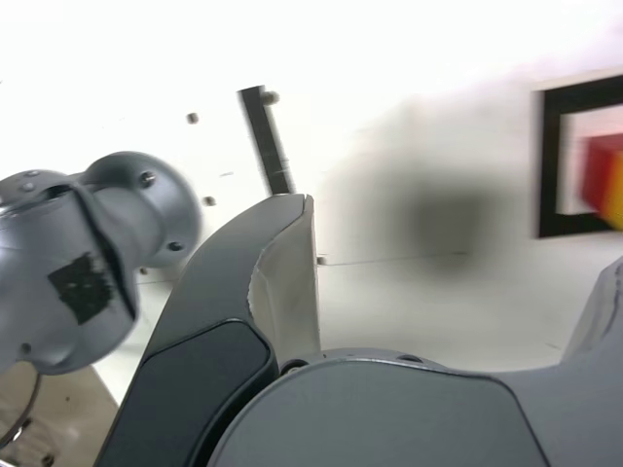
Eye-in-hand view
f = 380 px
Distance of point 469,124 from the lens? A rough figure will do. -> 25 centimetres
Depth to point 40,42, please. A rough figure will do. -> 27 centimetres
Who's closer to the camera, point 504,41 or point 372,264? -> point 504,41
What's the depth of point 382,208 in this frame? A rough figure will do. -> 29 centimetres
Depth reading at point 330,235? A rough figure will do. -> 31 centimetres
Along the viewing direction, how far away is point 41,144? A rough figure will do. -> 32 centimetres
